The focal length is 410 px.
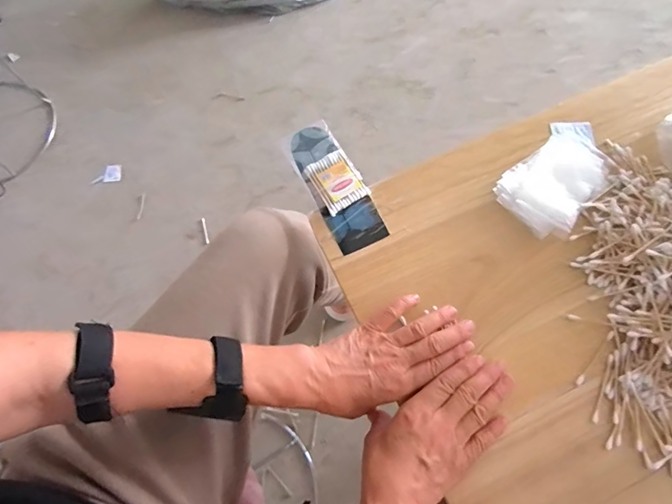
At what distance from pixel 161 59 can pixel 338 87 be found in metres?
0.557

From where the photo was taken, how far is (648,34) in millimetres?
1197

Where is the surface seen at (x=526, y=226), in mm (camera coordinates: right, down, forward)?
(215, -29, 465)

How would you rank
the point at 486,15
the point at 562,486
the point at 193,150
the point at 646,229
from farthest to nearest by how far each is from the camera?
1. the point at 486,15
2. the point at 193,150
3. the point at 646,229
4. the point at 562,486

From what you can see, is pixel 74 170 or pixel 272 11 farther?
pixel 272 11

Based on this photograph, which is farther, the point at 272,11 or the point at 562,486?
the point at 272,11

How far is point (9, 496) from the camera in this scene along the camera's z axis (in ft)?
1.089

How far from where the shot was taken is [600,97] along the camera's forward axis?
0.533 m

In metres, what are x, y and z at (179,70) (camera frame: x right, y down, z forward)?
(-0.472, -0.548, 1.246)

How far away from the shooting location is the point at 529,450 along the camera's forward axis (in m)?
0.393

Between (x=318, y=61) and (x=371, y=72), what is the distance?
16.7 cm

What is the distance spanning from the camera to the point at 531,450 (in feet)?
1.289

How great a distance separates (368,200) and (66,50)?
4.264ft

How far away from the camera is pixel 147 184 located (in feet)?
3.551

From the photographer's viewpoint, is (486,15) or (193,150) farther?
(486,15)

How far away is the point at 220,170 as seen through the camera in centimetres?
109.9

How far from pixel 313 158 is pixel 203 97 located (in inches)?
33.75

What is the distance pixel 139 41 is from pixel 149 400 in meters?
1.299

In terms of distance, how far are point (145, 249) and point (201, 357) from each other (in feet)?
2.662

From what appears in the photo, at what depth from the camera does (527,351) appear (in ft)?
1.394

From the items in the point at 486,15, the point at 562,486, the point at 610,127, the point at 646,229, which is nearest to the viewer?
the point at 562,486

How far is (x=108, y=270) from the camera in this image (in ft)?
3.388

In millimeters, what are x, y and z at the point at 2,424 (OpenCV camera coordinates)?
(-210, 109, 260)
